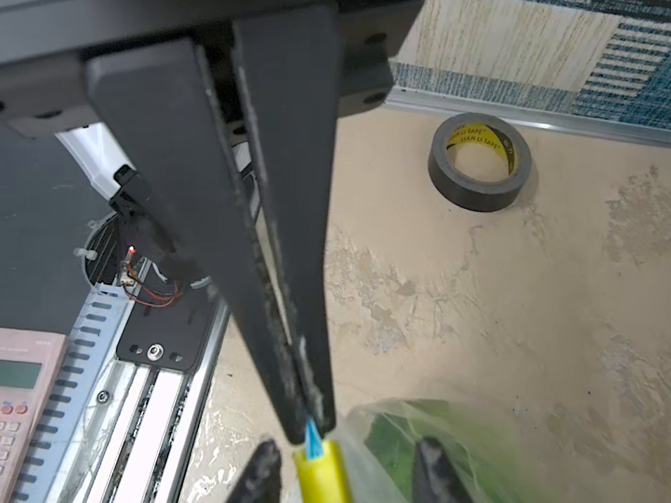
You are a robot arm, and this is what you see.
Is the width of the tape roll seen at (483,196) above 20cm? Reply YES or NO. NO
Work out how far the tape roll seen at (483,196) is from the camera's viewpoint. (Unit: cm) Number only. 48.8
